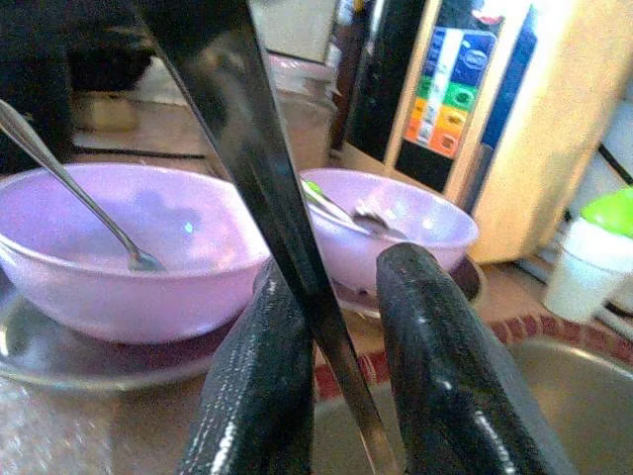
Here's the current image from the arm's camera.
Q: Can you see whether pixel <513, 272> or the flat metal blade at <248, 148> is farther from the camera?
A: pixel <513, 272>
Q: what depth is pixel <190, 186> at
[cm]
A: ~25.4 cm
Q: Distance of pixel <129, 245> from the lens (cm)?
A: ~23.1 cm
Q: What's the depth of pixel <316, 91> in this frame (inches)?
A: ~15.1 in
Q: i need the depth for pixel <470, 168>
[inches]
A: ~12.5 in
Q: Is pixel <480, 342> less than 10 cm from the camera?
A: yes
